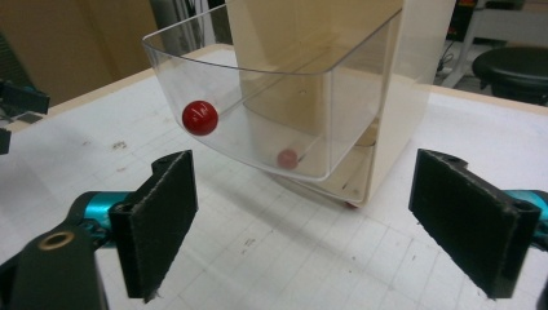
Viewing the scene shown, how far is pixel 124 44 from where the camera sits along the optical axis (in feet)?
5.584

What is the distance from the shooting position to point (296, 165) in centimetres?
13.5

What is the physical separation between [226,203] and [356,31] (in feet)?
0.748

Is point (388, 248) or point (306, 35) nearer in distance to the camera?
point (388, 248)

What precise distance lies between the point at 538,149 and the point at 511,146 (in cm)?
2.3

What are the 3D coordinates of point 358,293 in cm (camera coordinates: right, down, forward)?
(5.8, 9.5, 19.1)

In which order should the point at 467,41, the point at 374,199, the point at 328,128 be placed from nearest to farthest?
the point at 328,128 → the point at 374,199 → the point at 467,41

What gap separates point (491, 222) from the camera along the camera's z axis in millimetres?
68

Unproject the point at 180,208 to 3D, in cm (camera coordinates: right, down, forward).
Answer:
(-2.9, 1.7, 8.8)

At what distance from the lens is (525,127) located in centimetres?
32.6

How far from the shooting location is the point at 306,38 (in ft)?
0.950

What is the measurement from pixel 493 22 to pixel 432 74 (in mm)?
1816

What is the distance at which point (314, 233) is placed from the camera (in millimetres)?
233

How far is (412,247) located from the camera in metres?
0.216

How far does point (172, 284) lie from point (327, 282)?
0.371 ft

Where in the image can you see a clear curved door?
(259, 109)

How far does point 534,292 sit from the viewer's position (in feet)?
0.602

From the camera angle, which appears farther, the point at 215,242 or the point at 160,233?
the point at 215,242
